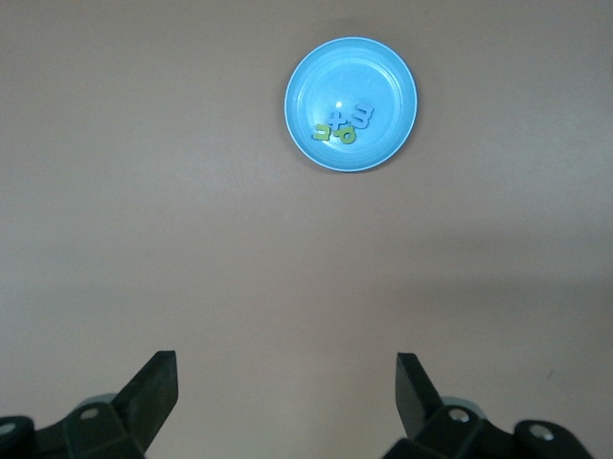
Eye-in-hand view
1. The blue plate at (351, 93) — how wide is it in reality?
8 inches
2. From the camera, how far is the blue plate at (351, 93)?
23 inches
